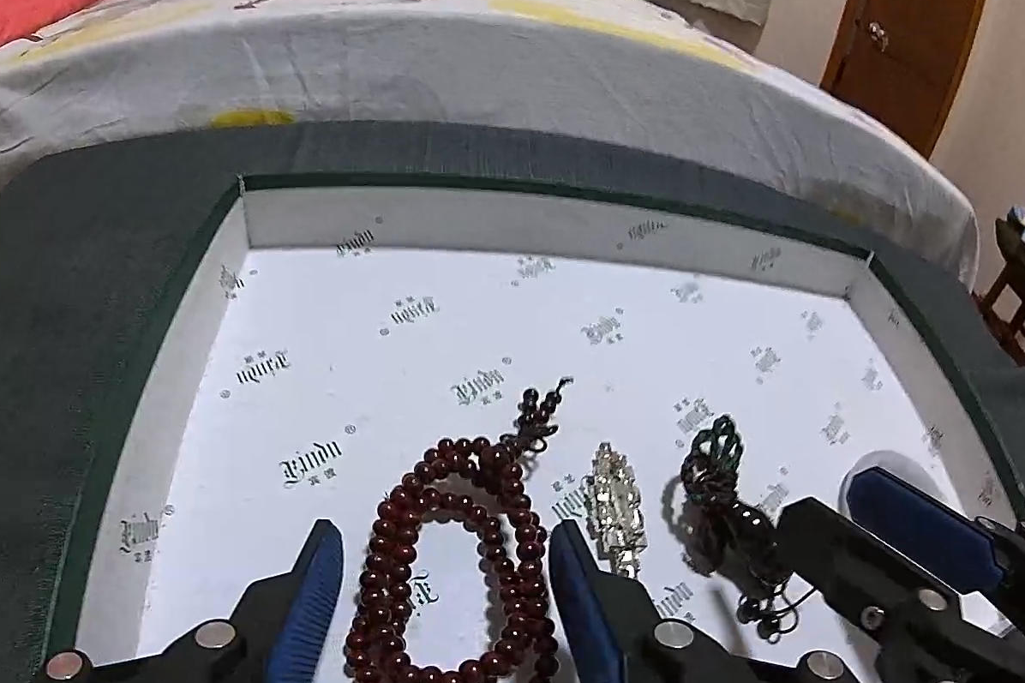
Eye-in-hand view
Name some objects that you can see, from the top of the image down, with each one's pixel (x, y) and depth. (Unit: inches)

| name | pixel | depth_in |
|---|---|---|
| silver rhinestone hair clip | [616, 522] | 5.5 |
| dark bead bracelet | [722, 524] | 5.3 |

